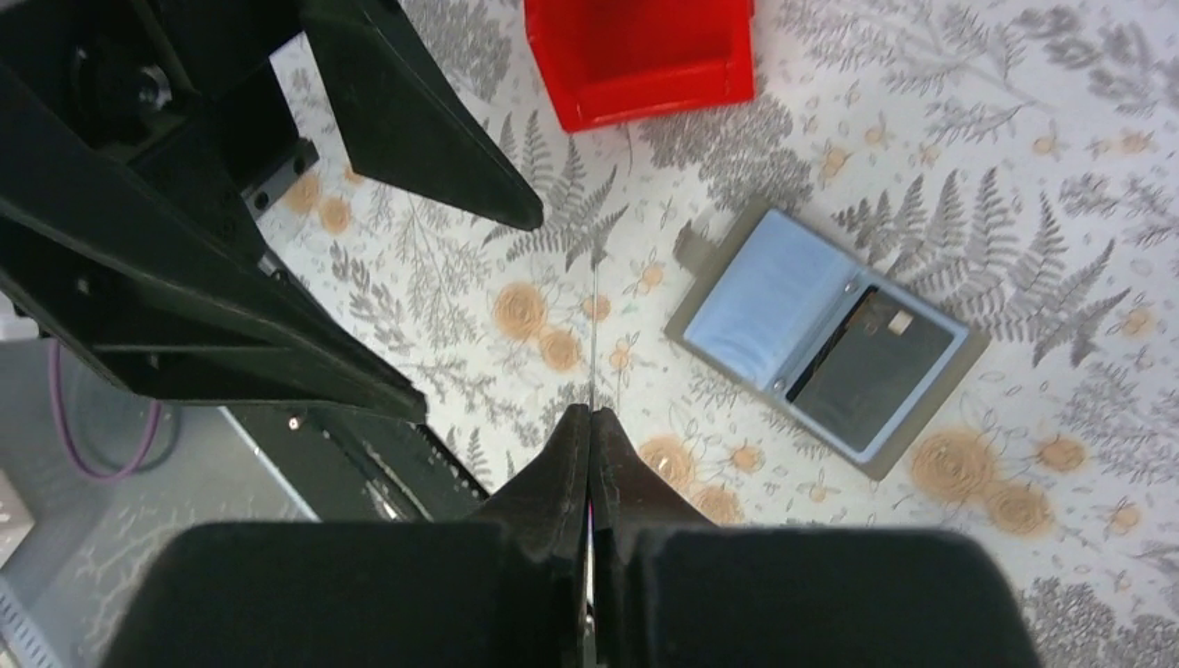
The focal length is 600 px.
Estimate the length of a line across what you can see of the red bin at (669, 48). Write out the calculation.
True size ≈ 12.1 cm
Opposite edges: (538, 66), (752, 66)
Size in pixels = 752 − 538 = 214 px
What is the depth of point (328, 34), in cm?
17.6
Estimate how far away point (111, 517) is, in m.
0.554
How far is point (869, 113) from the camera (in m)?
0.357
